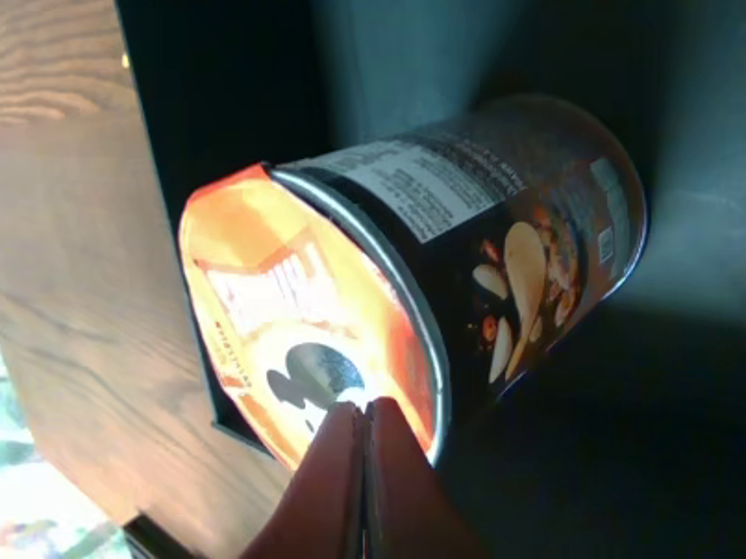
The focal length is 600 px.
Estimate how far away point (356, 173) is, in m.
0.114
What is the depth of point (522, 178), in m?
0.132
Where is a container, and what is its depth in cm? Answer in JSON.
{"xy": [404, 260], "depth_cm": 10.1}
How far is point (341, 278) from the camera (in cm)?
10.4
